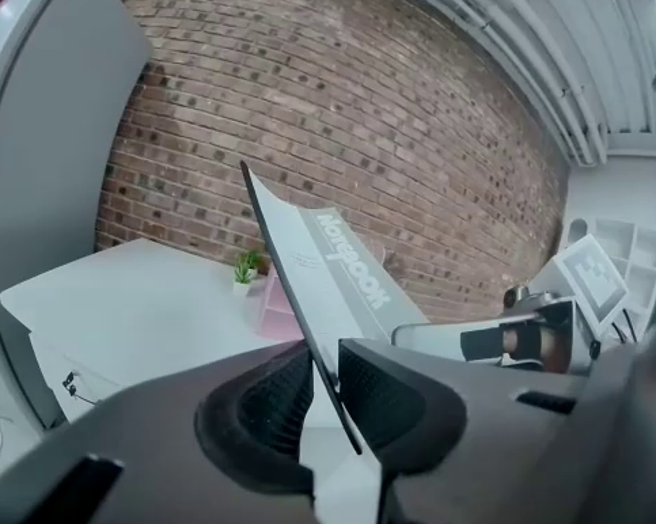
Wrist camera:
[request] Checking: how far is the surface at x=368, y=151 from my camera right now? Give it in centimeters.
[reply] 77.3 centimeters
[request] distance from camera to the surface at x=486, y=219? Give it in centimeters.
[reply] 107.1 centimeters
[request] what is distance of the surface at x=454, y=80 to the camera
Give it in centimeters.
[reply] 76.1 centimeters
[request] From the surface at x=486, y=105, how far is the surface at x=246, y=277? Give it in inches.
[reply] 62.5 inches
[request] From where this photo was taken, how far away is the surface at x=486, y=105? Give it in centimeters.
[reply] 85.3 centimeters
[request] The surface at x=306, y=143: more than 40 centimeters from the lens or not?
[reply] yes
